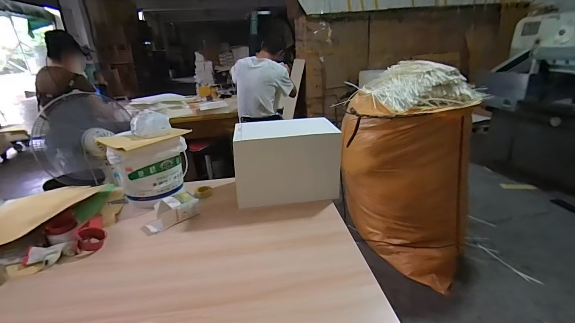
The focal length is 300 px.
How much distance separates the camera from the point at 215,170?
265.6 centimetres

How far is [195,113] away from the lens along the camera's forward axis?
2.76 m

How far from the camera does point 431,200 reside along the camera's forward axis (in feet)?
5.03

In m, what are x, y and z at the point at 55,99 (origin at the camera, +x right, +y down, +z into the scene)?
(-1.443, -0.386, 1.866)

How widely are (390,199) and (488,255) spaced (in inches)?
39.79

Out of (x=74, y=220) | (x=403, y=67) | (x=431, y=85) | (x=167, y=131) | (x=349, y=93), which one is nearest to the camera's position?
(x=74, y=220)

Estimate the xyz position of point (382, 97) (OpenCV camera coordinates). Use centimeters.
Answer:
(54.8, -37.0, 173.7)

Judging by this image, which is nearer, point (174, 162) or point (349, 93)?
point (174, 162)

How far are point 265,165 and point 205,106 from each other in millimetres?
1955

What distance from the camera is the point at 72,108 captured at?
6.056 ft

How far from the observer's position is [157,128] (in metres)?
1.06

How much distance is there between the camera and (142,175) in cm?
105.0

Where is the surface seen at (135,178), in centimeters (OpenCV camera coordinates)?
(-53.0, 6.0, 104.7)

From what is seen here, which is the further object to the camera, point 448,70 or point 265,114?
point 265,114

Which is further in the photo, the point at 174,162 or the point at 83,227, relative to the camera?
the point at 174,162

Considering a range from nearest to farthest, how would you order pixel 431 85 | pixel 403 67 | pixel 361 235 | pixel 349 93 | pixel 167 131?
pixel 167 131 → pixel 431 85 → pixel 403 67 → pixel 361 235 → pixel 349 93

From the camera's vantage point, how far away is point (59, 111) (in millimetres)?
1867

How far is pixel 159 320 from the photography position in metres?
0.65

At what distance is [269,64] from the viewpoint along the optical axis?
2.27 meters

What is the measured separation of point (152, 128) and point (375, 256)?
149.2cm

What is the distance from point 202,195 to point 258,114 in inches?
51.35

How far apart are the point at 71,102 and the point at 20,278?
4.627 ft

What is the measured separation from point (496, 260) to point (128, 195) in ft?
7.61
